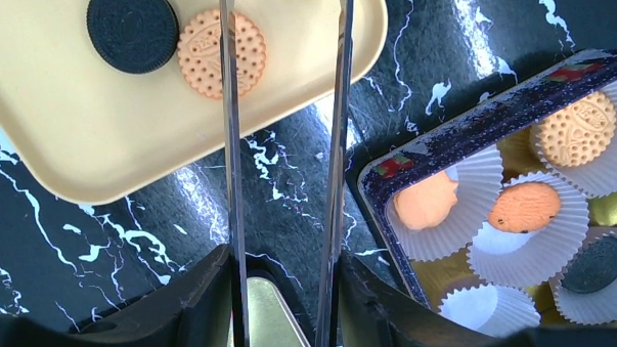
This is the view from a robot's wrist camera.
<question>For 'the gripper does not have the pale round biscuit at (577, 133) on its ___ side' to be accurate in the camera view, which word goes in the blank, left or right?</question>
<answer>Left.</answer>
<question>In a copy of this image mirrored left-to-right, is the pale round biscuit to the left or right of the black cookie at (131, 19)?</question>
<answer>Left.</answer>
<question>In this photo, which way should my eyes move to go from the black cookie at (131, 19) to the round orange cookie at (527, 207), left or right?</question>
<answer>Right.</answer>
